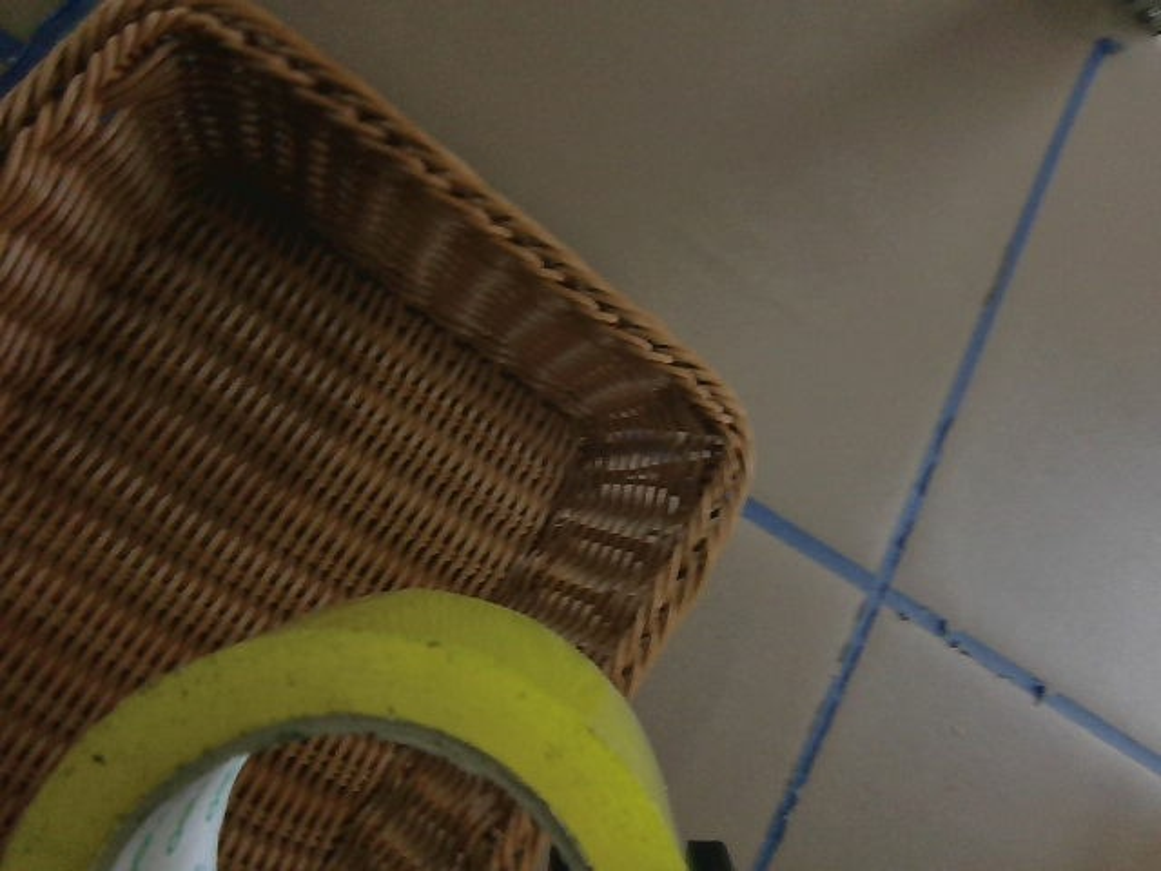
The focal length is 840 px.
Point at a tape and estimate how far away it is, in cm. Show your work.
Position in the image: (425, 697)
Opposite edges: (91, 730), (641, 730)
Size in pixels = 641 - 91 = 550 px
Real size ≈ 10.0 cm
Depth = focal length · real size / size in pixels = 840 · 10.0 / 550 = 15.3 cm
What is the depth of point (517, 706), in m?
0.144
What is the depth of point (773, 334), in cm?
39.0
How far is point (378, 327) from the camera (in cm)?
31.3
